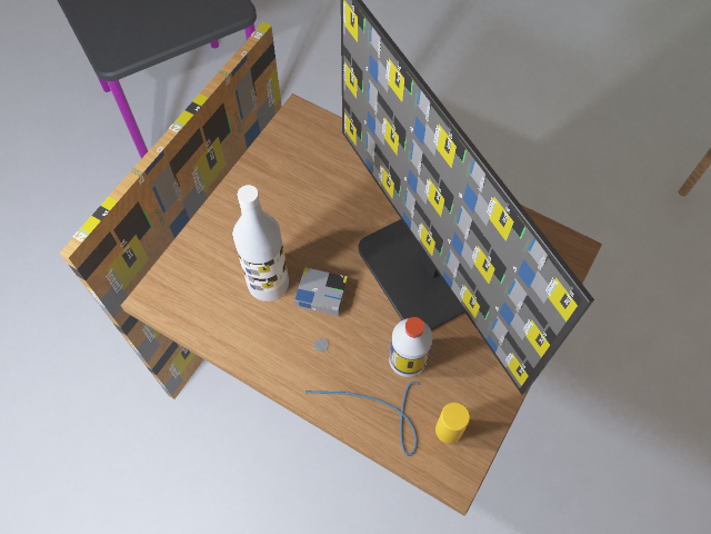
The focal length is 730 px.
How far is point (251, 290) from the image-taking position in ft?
4.27

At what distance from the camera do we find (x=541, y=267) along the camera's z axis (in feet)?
2.96

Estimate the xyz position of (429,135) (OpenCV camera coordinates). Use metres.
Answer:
(0.105, -0.186, 1.029)

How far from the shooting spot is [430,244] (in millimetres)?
1229

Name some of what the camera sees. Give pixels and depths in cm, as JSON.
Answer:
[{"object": "box", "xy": [321, 292], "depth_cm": 129.6}, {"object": "cylinder", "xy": [452, 423], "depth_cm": 112.9}, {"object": "monitor", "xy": [449, 214], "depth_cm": 109.4}]

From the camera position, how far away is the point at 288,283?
132.7cm

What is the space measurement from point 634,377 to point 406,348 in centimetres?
102.7

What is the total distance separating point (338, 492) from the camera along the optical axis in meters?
1.79

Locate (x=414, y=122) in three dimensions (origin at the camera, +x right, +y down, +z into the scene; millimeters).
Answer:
(86, -209, 1056)

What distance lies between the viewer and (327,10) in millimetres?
2509

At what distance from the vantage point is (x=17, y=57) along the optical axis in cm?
240.5

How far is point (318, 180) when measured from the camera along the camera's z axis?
1.44 metres

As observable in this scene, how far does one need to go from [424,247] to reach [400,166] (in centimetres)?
15.7

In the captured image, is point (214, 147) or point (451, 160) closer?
point (451, 160)

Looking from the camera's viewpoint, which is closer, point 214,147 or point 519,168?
point 214,147

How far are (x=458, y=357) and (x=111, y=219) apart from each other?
0.64 m

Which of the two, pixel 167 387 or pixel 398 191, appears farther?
pixel 167 387

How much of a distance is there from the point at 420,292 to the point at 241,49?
56.8cm
